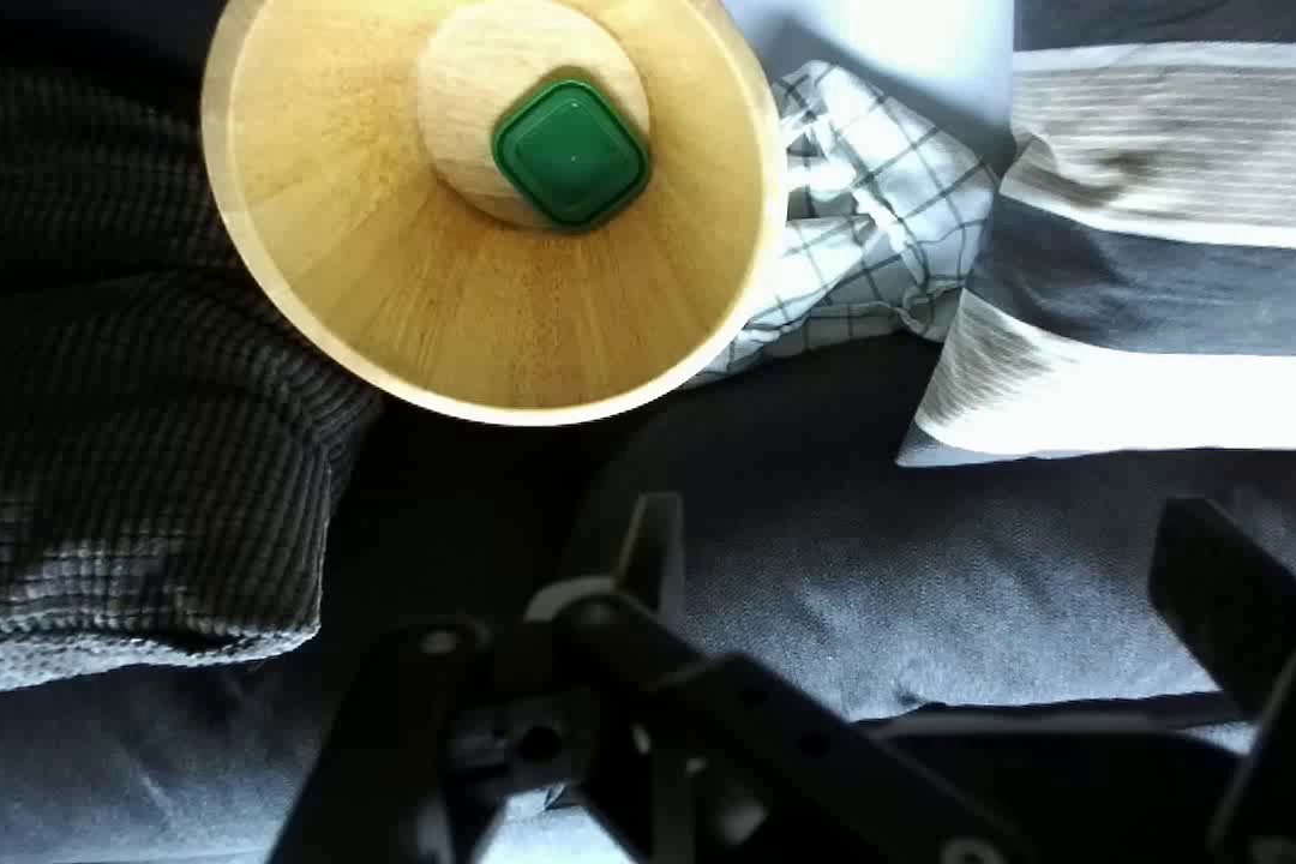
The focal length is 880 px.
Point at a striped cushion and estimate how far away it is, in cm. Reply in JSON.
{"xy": [1248, 396], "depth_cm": 52.3}
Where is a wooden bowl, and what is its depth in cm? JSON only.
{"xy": [539, 312], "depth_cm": 61.6}
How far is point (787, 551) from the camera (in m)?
0.630
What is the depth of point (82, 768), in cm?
65.8
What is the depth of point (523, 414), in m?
0.576
